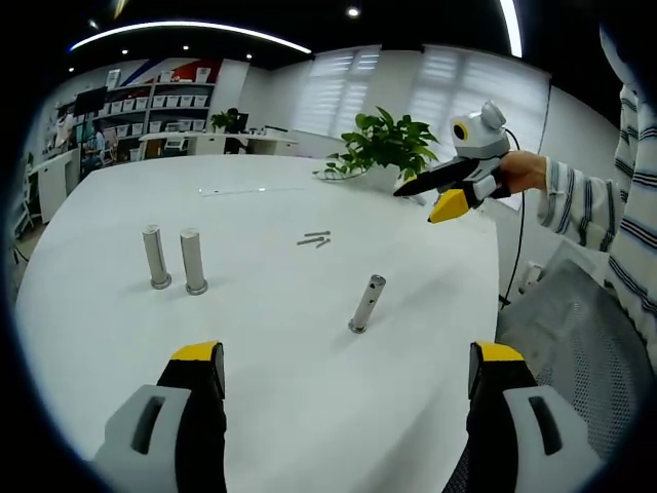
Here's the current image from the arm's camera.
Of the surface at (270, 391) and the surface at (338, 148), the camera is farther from the surface at (338, 148).
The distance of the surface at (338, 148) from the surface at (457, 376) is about 329.4 cm.
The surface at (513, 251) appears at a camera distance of 177.8 cm.
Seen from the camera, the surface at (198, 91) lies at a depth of 284.3 cm.
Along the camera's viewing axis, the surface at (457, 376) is 17.7 cm out.
